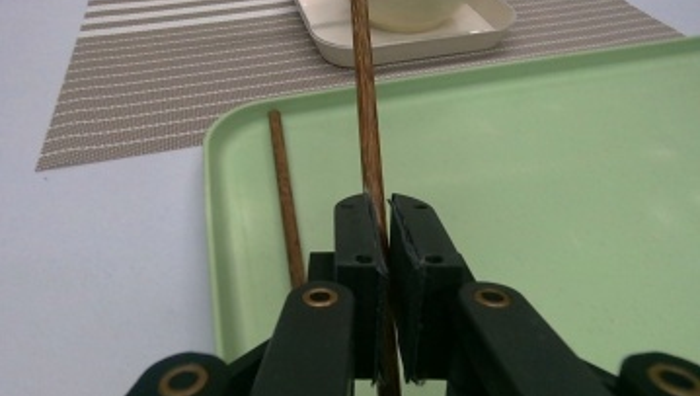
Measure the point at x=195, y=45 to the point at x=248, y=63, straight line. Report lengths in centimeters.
The Euclidean distance from the point at x=195, y=45 to the point at x=248, y=63 measures 5.1 centimeters.
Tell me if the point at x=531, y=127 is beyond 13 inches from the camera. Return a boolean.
False
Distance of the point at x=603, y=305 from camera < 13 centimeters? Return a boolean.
False
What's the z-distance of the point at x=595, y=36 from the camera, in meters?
The point at x=595, y=36 has a depth from the camera of 0.329 meters.
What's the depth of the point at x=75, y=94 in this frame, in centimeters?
Relative to the camera, the point at x=75, y=94 sits at a depth of 26.5 centimeters.
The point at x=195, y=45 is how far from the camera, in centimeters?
From the viewpoint of this photo, the point at x=195, y=45 is 31.0 centimeters away.
